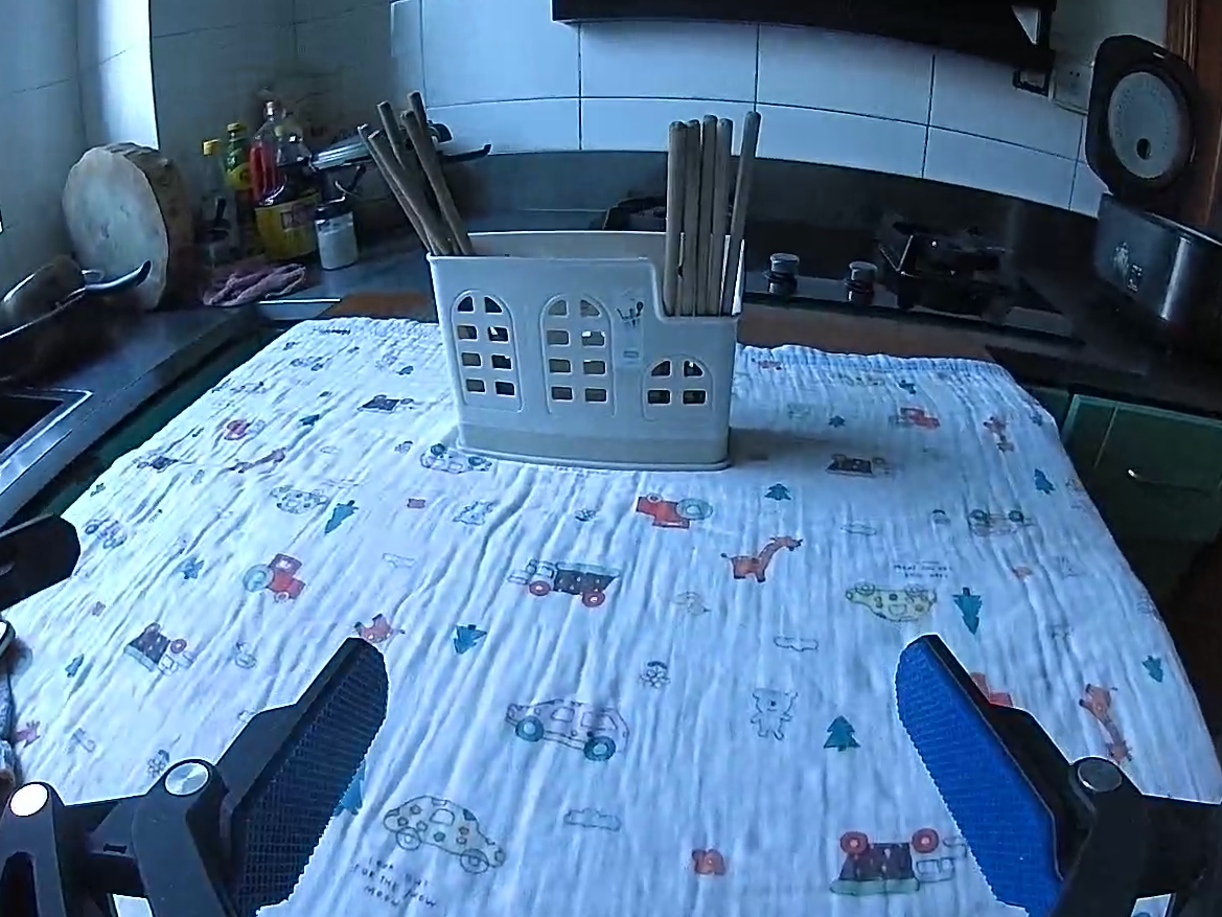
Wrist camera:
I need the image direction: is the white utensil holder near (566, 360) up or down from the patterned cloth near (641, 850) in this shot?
Up.
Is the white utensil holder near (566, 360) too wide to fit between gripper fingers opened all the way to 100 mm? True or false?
True.
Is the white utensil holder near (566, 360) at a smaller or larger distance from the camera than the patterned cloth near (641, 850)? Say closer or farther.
Farther.
